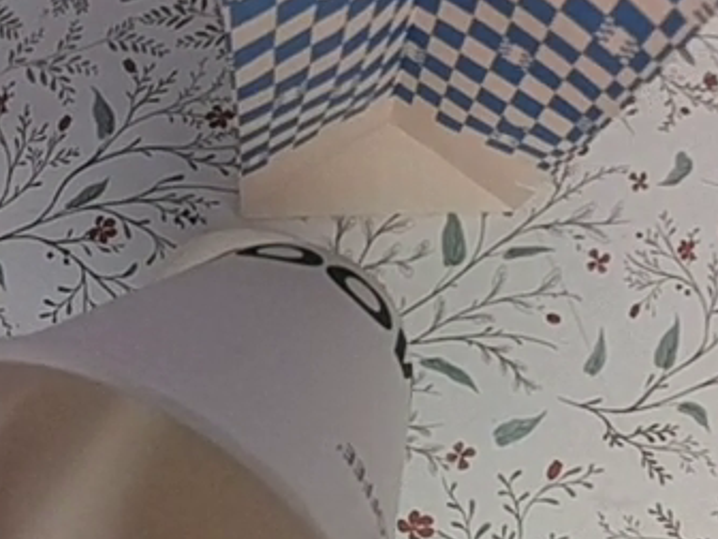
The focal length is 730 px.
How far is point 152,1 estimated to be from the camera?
402 mm

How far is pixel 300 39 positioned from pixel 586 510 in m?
0.32

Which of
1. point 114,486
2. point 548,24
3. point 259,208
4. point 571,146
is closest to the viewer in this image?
point 114,486

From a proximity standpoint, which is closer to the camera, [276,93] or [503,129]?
[276,93]

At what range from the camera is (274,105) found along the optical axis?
221 millimetres

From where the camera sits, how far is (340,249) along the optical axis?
1.287 feet

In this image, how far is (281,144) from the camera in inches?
10.79

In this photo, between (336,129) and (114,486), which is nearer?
(114,486)

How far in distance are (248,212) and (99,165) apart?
95mm

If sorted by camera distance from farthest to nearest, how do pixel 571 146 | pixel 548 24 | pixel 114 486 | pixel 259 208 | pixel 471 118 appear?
pixel 259 208 > pixel 471 118 > pixel 571 146 > pixel 548 24 > pixel 114 486

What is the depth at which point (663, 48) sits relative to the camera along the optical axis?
16.3 centimetres

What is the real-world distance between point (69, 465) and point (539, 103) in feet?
0.61

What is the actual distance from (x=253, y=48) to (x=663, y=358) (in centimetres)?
31.9

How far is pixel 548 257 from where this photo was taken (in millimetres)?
396

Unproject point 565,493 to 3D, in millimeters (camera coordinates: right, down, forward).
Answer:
(115, 125, 384)

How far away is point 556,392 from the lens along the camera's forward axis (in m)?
0.39

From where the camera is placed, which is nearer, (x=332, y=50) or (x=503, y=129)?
(x=332, y=50)

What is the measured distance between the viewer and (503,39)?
8.53 inches

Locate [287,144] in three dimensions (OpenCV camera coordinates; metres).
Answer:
(-0.028, -0.048, 0.279)

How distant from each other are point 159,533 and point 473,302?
27.2 cm

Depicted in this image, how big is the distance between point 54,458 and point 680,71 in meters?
0.41

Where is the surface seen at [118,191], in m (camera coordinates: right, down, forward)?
(-0.135, -0.043, 0.391)

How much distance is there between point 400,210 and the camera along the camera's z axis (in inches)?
15.48
